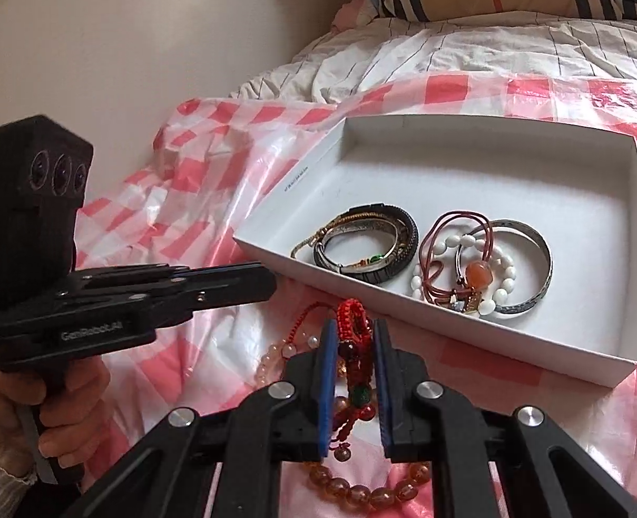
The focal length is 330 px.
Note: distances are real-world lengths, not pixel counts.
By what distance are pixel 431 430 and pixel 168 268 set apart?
0.17 metres

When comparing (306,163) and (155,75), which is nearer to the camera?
(306,163)

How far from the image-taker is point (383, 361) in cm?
9.4

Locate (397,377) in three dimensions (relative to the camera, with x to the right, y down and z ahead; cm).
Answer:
(2.1, 3.3, 8.5)

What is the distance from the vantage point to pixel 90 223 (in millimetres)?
468

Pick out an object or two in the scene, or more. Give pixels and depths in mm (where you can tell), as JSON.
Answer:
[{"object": "amber bead bracelet", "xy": [359, 495]}, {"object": "orange stone", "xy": [480, 266], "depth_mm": 172}, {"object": "red woven beaded bracelet", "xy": [354, 318]}]

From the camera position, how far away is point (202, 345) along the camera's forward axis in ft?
0.79

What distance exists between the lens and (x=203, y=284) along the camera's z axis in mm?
153

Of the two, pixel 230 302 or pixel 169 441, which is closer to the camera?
pixel 169 441

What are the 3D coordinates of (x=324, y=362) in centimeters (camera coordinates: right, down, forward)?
(0.1, 3.1, 9.4)

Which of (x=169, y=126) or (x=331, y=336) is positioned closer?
(x=331, y=336)

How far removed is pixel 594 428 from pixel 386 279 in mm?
158

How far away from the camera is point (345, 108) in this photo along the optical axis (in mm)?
459

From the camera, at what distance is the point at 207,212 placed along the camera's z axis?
0.36m

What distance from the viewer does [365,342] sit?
4.56 inches

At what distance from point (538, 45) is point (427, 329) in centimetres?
57.8

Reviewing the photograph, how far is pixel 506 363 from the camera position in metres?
0.14

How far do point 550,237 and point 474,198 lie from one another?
0.228 ft
